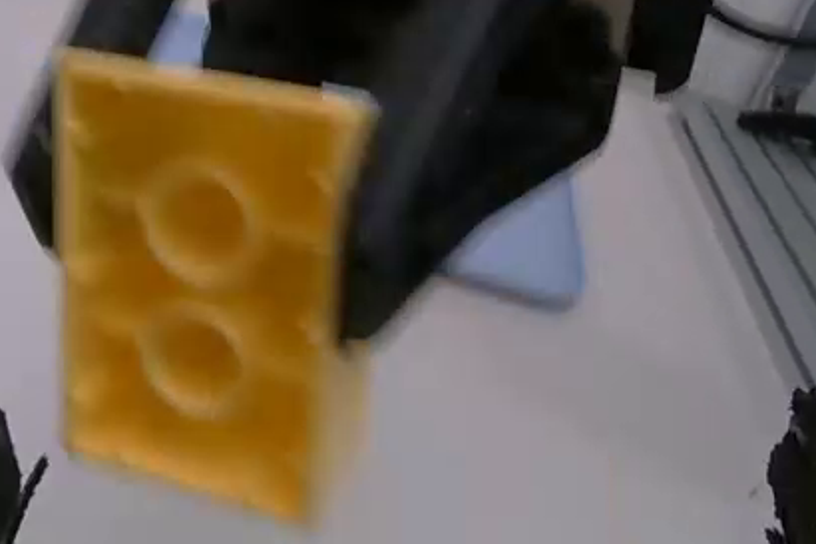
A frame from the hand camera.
[INFO] the block at (213, 383) z distance from camera: 7.7 cm
[INFO] the block at (213, 383) long side: 4.3 cm
